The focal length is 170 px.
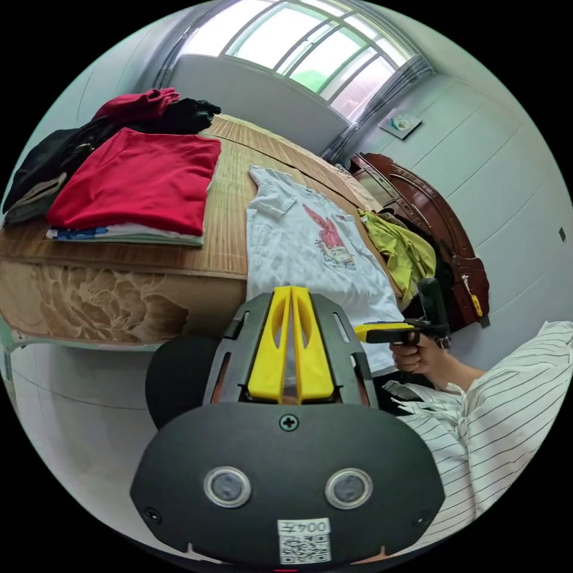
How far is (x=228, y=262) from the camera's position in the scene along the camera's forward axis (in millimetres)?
312

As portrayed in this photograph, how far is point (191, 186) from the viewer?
0.287m

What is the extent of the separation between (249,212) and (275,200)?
14.2 centimetres

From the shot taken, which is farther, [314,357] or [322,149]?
[322,149]

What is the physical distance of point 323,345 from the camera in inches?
3.19

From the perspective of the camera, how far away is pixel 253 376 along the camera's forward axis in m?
0.065

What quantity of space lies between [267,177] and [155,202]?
18.44 inches

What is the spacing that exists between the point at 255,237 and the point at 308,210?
365 millimetres

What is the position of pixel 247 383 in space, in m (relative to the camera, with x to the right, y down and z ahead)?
(-0.017, 0.038, 0.063)

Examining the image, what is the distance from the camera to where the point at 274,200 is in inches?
19.75

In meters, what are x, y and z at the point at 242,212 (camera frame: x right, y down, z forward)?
(-0.122, -0.212, 0.412)

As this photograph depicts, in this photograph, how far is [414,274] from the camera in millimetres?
901

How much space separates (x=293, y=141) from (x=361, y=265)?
2.692m

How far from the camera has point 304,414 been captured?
0.158ft

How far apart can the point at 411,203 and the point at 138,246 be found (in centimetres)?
234.1

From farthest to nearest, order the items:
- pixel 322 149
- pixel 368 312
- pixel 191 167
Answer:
pixel 322 149 > pixel 368 312 > pixel 191 167

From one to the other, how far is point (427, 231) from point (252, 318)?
1982 mm

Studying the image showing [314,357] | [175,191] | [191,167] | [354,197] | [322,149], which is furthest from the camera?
[322,149]

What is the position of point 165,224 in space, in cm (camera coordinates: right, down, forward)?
(-20.2, -11.2, 22.2)

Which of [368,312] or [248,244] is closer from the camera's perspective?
[248,244]

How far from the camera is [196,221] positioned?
0.257 m

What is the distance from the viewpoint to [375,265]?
2.364 ft
